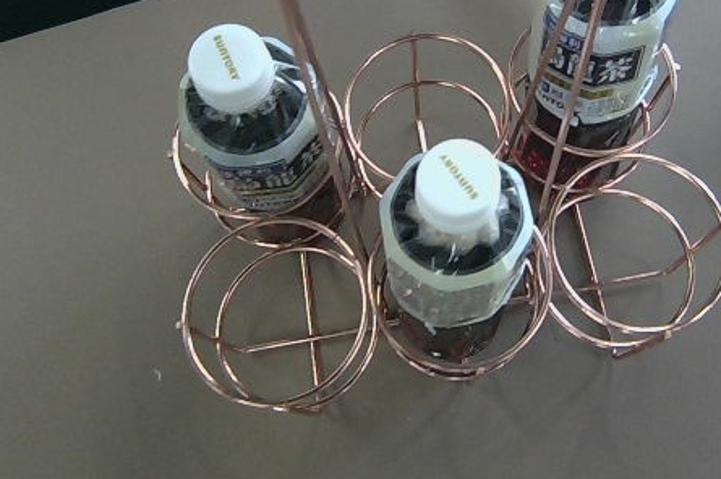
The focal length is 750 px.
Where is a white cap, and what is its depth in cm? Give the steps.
Location: (230, 60)
Opposite edges: (211, 28), (251, 109)
Span in pixels = √((251 − 211)² + (109 − 28)²) = 90 px
True span ≈ 3.5 cm
Distance from the camera = focal length × true span / span in pixels = 750 × 3.5 / 90 = 29.2 cm
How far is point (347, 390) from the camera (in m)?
0.45
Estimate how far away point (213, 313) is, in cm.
46.7
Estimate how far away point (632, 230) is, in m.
0.48
